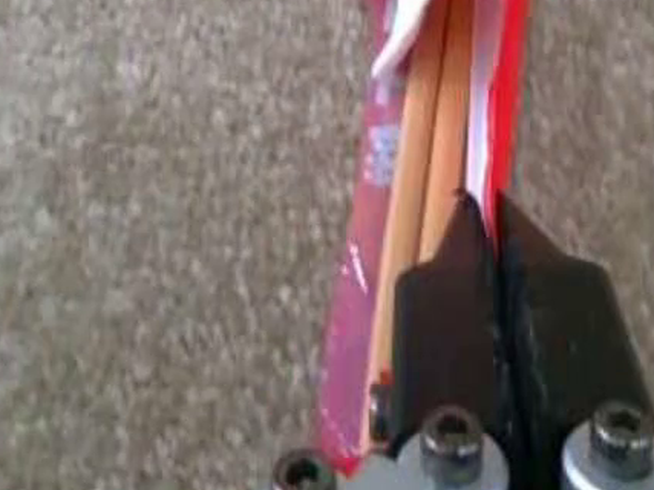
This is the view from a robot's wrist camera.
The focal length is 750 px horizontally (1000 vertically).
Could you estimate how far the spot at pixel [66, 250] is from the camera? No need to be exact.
roughly 15 cm
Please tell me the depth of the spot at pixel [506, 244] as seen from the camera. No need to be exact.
roughly 12 cm
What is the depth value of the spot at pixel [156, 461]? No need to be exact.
roughly 14 cm
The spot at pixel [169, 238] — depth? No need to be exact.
roughly 15 cm
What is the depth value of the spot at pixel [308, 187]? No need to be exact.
roughly 16 cm
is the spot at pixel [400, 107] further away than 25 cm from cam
nope
